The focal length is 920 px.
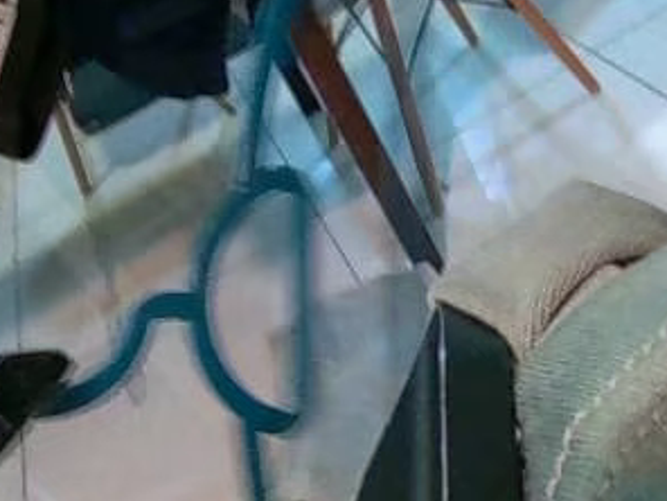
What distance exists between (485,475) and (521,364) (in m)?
0.014

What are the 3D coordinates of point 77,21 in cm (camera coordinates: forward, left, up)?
(93.6, 25.6, 23.1)

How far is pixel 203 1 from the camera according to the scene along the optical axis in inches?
38.30

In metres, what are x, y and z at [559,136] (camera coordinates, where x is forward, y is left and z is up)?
(1.439, -0.367, 0.183)

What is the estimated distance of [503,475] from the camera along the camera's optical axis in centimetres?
7.3

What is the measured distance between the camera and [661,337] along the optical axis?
67 millimetres

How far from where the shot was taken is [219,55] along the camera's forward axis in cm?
103.6

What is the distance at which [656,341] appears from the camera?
6.7cm

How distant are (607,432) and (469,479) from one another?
0.012m

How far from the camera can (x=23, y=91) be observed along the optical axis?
2.988 ft

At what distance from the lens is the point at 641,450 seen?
65mm

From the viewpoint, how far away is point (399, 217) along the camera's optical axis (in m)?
1.288

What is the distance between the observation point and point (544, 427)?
73 millimetres

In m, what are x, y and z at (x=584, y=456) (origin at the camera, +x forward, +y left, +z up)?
(0.066, -0.018, -0.015)
